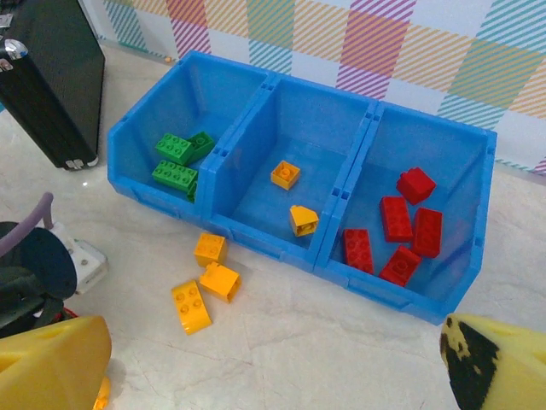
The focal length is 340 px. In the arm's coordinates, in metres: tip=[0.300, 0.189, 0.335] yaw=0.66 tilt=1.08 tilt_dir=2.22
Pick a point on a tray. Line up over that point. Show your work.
Tray: at (426, 128)
Going straight down, the gripper lands: below the picture
Gap right in the picture ≈ 0.210 m
Gap up in the picture ≈ 0.315 m
Picture right, in the arm's axes = (cos(yaw), sin(yaw)) = (cos(0.66), sin(0.66)) = (0.790, 0.613)
Picture up, in the arm's axes = (-sin(yaw), cos(yaw)) = (-0.613, 0.790)
Move = gap right * picture right + gap up * picture up = 0.210 * (0.790, 0.613) + 0.315 * (-0.613, 0.790) = (-0.027, 0.378) m
Goal = tip + move = (0.300, 0.189) + (-0.027, 0.378) = (0.273, 0.567) m
Length of the move = sqrt((-0.027)^2 + 0.378^2) = 0.379 m
Lined up before the move (within 0.02 m)? 0.379 >= 0.02, so no
